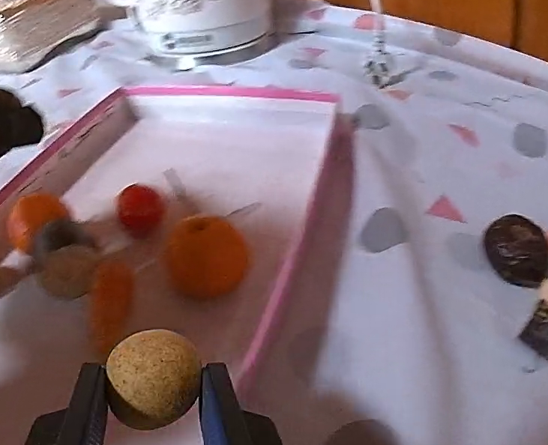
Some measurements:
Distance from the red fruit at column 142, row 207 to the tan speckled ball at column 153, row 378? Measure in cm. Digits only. 15.7
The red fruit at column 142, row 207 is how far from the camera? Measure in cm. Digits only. 24.9
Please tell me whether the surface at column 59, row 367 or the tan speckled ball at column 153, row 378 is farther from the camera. surface at column 59, row 367
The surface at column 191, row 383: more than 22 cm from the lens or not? no
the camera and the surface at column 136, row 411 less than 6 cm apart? no
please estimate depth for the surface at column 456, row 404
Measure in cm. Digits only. 18.0
